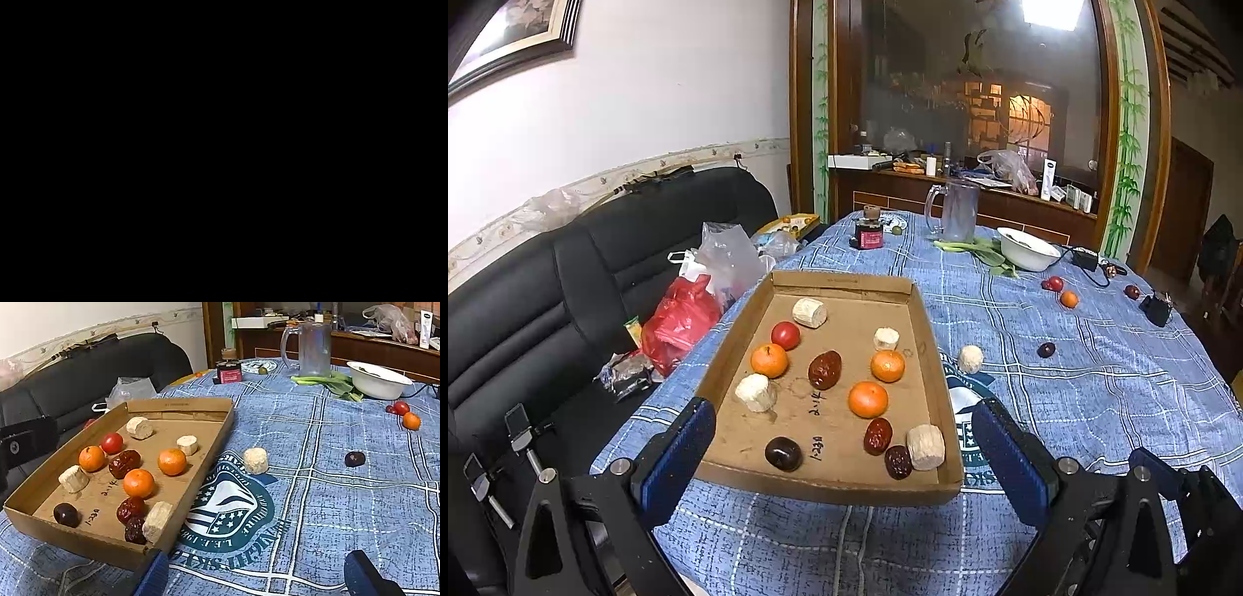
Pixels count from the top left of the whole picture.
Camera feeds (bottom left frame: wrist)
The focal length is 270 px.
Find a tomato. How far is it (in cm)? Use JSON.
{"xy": [401, 408], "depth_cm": 43.5}
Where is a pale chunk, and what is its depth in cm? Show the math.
Position in the image: (256, 461)
Endpoints: (252, 447), (259, 475)
Apparent span = √((259 - 252)² + (475 - 447)²) = 29 px
Actual span ≈ 3.2 cm
Depth = focal length · actual span / apparent span = 270 · 3.2 / 29 = 29.8 cm
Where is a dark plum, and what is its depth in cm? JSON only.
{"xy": [355, 459], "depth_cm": 30.7}
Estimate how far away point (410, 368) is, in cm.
89.8
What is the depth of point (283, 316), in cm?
122.3
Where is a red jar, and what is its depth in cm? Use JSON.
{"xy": [229, 372], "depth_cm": 58.2}
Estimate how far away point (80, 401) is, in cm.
97.0
